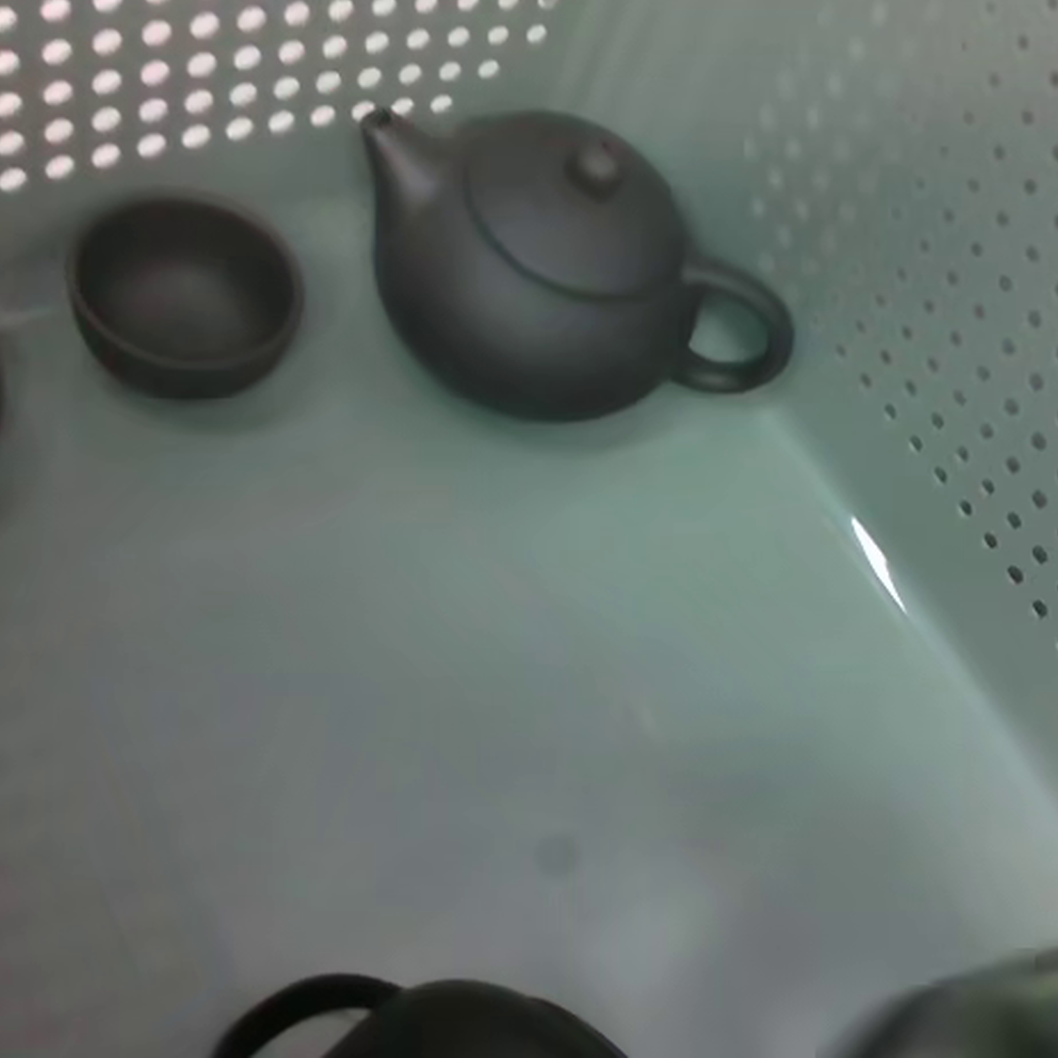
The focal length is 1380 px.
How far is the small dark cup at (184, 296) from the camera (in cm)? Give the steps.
Actual span ≈ 4.5 cm
Endpoints: (184, 198), (184, 397)
Span in pixels = 397 - 198 = 199 px
Depth = focal length × actual span / span in pixels = 1380 × 4.5 / 199 = 31.2 cm
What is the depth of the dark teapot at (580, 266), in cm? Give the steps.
Actual span ≈ 8.9 cm
Endpoints: (377, 264), (736, 269)
Span in pixels = √((736 - 377)² + (269 - 264)²) = 359 px
Depth = focal length × actual span / span in pixels = 1380 × 8.9 / 359 = 34.2 cm
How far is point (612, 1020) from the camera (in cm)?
28.4
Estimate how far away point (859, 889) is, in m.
0.32
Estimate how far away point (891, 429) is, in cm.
34.4
